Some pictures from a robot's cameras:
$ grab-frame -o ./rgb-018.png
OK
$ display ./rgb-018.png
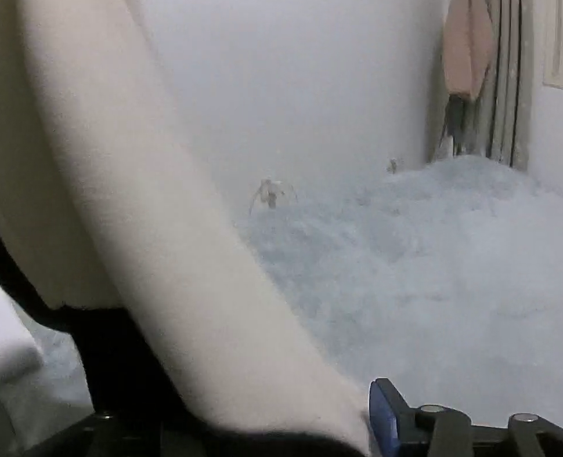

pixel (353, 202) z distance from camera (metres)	0.88
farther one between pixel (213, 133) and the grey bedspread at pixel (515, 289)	pixel (213, 133)
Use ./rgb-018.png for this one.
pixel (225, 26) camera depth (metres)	1.41
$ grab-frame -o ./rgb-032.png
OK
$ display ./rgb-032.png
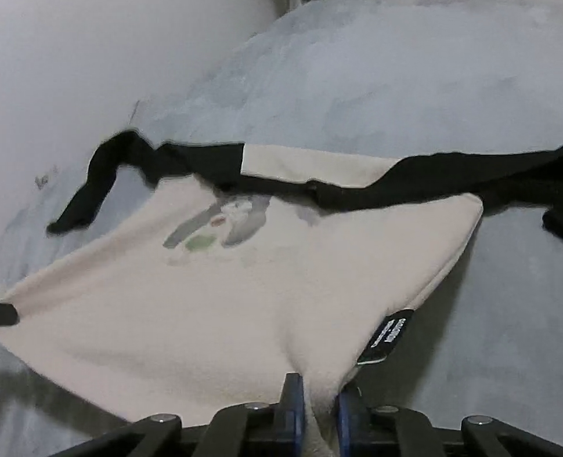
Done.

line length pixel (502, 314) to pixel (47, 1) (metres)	1.66
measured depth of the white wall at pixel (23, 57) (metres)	1.21
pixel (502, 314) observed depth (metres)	0.26
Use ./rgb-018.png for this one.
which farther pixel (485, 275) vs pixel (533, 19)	pixel (533, 19)
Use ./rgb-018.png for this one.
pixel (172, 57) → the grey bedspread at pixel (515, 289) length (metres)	1.22
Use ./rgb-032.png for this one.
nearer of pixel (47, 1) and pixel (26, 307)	pixel (26, 307)
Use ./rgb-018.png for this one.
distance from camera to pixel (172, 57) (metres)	1.31
